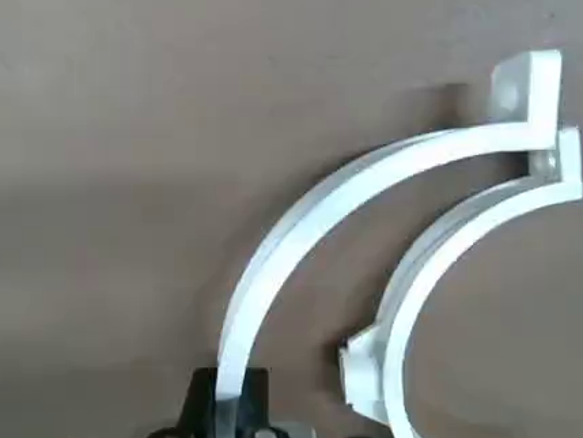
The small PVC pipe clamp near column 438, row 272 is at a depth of 0.157 meters.
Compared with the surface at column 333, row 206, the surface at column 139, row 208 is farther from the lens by 0.034 meters.
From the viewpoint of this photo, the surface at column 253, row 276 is 0.143 meters away.
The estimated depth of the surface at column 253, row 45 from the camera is 0.167 meters.
